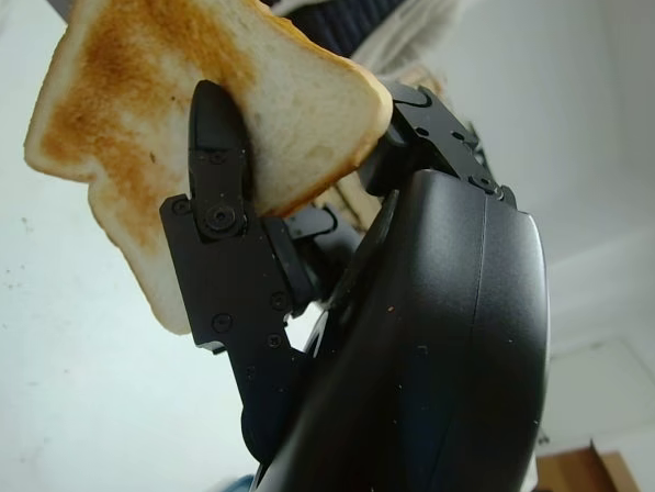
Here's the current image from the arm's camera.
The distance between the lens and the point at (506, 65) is 252cm.
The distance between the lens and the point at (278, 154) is 10cm.
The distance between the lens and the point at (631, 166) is 269cm.
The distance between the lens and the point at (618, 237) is 292cm.
